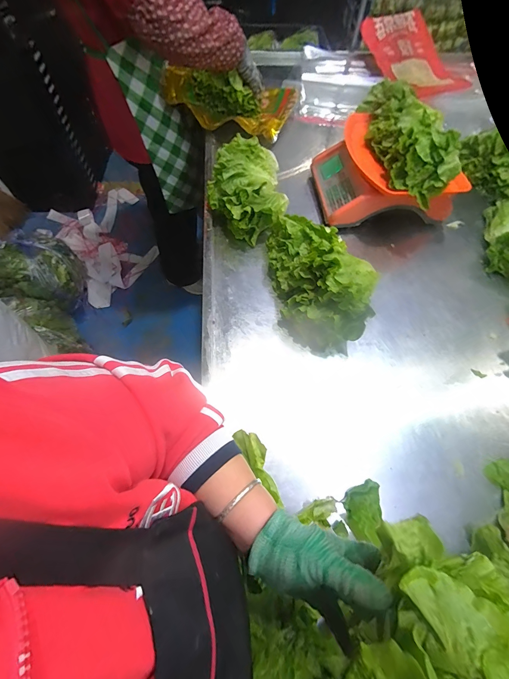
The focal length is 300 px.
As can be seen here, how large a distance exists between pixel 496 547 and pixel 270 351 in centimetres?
43.0

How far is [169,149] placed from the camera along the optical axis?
963 millimetres

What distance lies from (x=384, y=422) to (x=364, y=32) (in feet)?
4.92

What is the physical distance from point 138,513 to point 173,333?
149.0 cm

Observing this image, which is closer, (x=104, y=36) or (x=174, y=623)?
(x=174, y=623)

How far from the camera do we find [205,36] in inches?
28.01

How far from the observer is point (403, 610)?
0.692 feet

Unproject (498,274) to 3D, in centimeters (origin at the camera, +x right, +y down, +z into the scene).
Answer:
(56.3, -15.0, 69.5)

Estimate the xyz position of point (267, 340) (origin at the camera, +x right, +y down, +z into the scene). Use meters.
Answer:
(0.025, 0.002, 0.588)

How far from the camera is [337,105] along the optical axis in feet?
3.57

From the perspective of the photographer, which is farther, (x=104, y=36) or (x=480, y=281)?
(x=104, y=36)

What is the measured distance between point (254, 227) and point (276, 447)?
47.2cm

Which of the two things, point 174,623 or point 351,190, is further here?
point 351,190

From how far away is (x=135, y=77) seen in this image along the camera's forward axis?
2.637ft

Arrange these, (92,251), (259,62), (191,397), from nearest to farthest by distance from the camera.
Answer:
(191,397)
(259,62)
(92,251)

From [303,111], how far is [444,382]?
981 mm

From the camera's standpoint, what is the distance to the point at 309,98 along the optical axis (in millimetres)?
1064

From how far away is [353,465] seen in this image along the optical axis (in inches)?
19.45

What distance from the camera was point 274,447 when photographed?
51.1cm

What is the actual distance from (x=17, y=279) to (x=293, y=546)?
5.199 ft

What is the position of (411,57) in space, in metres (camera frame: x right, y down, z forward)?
(0.601, -1.077, 1.150)

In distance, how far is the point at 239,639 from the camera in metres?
0.24

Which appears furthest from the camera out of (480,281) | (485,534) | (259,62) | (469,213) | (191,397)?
(259,62)
